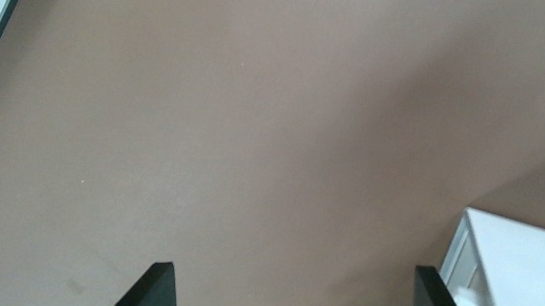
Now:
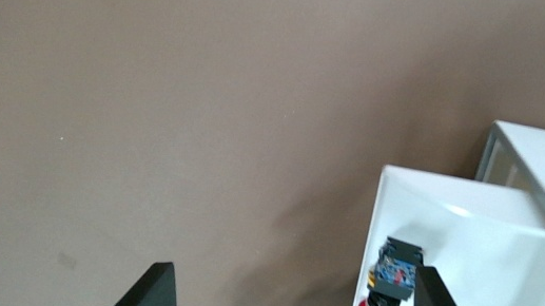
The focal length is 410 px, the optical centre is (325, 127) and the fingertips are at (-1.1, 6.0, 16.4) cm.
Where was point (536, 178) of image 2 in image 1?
[486, 278]
